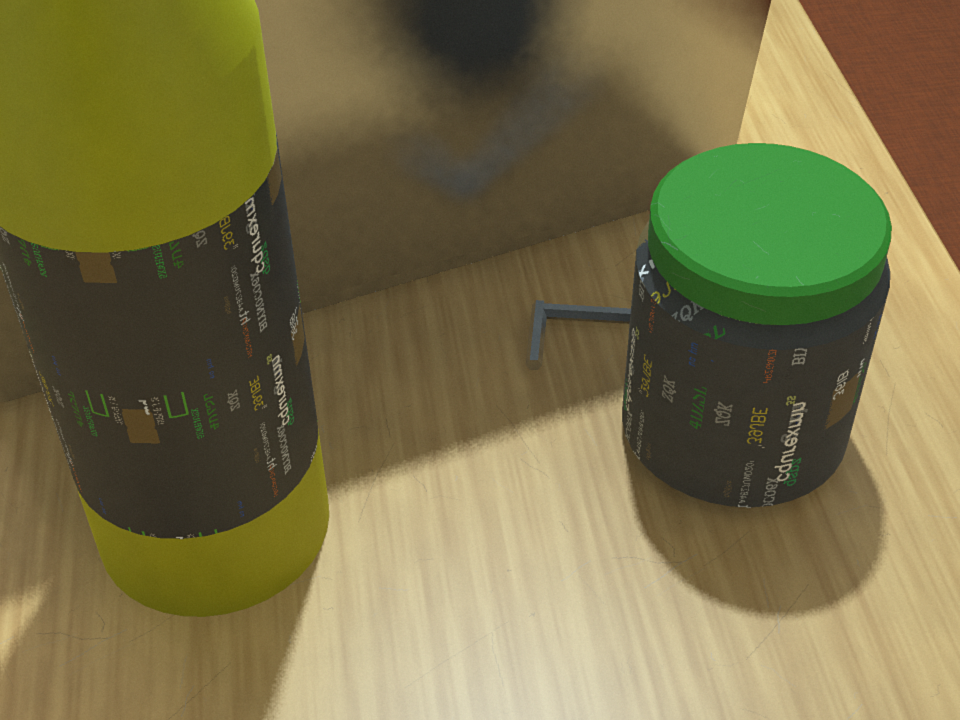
At what distance from the camera does the spot at pixel [841, 585] appear? Answer in inches. Answer: 17.2
At what distance from the camera does the spot at pixel [479, 24] appear? Answer in inches. Answer: 17.9
At what distance from the camera does the spot at pixel [419, 673] appear? Answer in inches. Answer: 16.4
At what distance from the camera does the jar at [753, 322] appear? Answer in inches. Answer: 15.7
At what distance from the camera does the spot at pixel [826, 652] appear? Answer in inches. Answer: 16.6
At what distance from the camera does the spot at pixel [299, 188] appear? Answer in inches. Answer: 18.7
